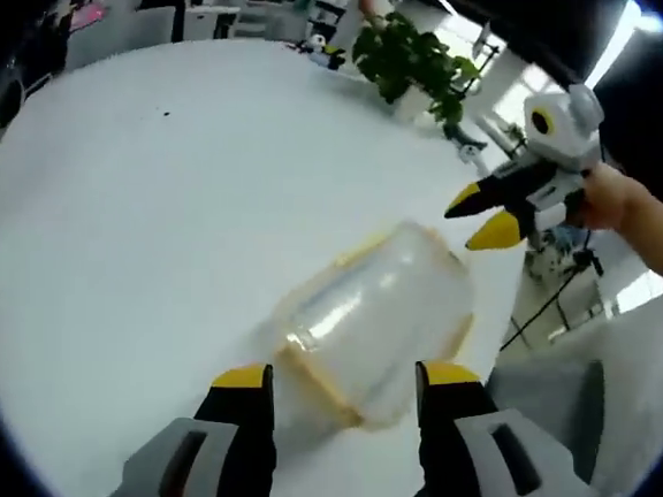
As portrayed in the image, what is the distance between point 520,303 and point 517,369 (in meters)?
2.19

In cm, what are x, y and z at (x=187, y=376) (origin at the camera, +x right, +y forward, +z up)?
(-11.2, 14.4, -9.7)

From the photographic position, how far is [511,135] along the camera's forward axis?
2.98m

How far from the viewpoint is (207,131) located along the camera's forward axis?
0.29 metres

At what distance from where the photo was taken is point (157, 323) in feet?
0.51

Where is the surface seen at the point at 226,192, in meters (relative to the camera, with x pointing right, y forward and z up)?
(-0.118, 0.250, 0.062)

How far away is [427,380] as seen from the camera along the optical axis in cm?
8.3

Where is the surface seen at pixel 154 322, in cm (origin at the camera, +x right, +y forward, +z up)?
(-14.5, 15.4, -5.9)

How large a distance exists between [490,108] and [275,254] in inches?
208.97

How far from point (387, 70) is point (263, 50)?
458mm

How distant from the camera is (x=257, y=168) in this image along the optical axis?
287mm

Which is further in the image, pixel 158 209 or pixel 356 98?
pixel 356 98

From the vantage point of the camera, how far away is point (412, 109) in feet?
1.77

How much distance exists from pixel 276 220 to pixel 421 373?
0.691 ft

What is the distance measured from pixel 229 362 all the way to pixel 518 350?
2.19 metres

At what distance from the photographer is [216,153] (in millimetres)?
275

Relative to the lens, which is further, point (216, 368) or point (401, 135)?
point (401, 135)

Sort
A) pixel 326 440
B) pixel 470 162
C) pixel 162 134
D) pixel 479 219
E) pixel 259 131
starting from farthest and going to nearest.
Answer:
pixel 470 162
pixel 479 219
pixel 259 131
pixel 162 134
pixel 326 440

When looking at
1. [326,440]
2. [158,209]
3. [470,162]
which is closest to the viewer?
[326,440]

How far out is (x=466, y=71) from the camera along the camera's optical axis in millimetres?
478

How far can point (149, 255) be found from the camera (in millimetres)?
179

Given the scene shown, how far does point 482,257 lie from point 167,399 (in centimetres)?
49.6
